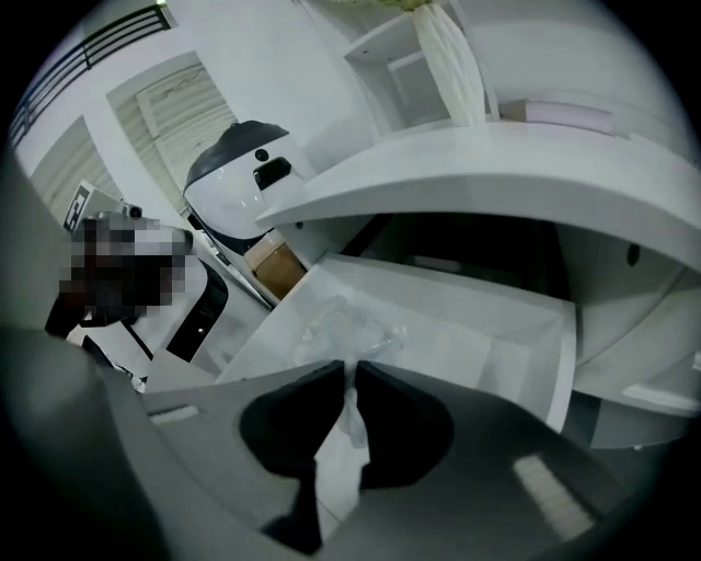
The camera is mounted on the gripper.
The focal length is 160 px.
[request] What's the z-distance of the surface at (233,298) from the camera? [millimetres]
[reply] It's roughly 633 mm from the lens.
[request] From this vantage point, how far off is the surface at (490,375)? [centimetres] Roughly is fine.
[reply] About 14 cm from the camera.
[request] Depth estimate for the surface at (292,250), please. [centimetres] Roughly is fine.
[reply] 29 cm.
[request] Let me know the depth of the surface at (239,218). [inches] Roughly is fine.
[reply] About 21 in.
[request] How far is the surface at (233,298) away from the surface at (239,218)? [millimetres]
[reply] Approximately 342 mm.
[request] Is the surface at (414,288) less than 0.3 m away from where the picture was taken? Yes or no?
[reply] yes
